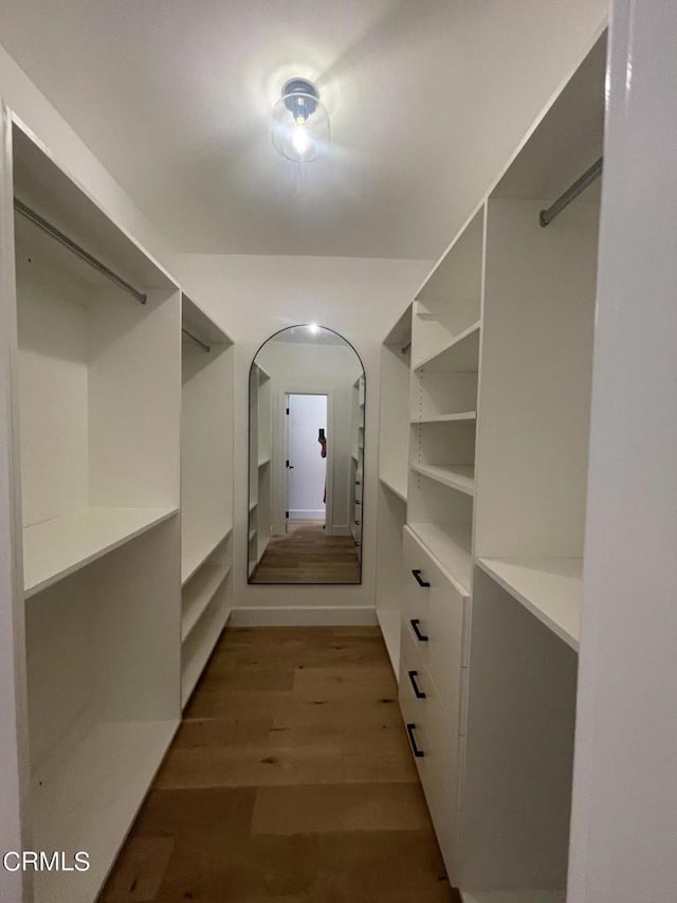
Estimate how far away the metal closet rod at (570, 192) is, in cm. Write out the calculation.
Edges: (538, 224), (602, 164)
Actual span ≈ 19.5 cm
Apparent span = √((602 − 538)² + (224 − 164)²) = 88 px
Focal length ≈ 380 px
Distance = focal length × actual span ÷ apparent span = 380 × 19.5 ÷ 88 = 84.2 cm
